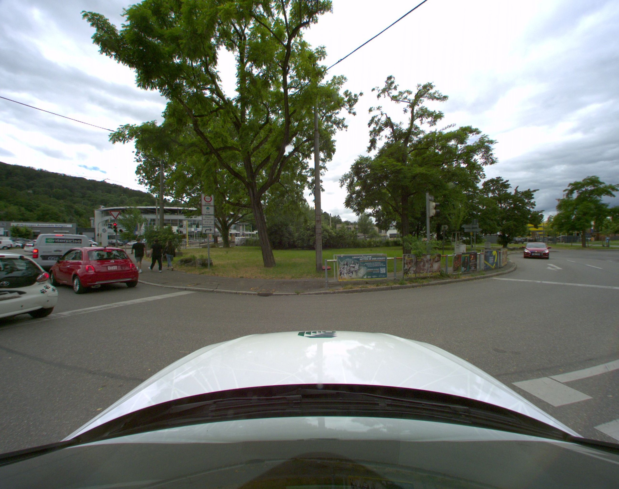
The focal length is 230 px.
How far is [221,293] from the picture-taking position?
7.94 meters

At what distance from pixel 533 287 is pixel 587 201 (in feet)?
177

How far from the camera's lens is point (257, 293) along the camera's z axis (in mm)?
7874

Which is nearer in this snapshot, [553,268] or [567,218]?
[553,268]

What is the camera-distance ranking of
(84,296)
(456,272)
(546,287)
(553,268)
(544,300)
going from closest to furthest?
(544,300)
(84,296)
(546,287)
(456,272)
(553,268)

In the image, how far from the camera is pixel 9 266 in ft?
14.5

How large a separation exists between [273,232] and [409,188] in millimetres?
22570

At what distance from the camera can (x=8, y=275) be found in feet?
14.3

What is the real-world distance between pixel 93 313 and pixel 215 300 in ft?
8.84

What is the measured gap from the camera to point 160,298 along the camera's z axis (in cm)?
707

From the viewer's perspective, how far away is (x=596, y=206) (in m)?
42.4

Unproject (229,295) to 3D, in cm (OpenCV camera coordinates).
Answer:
(-279, 172, 768)

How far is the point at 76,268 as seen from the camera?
24.8ft

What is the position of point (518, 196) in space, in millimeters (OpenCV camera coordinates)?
(32288, -7284, 36546)

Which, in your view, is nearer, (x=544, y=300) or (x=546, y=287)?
(x=544, y=300)

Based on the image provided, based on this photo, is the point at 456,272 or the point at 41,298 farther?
the point at 456,272

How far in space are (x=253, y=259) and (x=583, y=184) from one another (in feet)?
197

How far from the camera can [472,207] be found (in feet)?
94.6

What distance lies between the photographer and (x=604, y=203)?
40734mm

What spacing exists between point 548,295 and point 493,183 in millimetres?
43296

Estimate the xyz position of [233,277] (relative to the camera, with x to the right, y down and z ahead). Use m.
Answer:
(-3.67, 1.53, 10.57)

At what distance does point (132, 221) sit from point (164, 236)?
2757 inches

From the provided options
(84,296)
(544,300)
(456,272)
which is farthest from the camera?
(456,272)
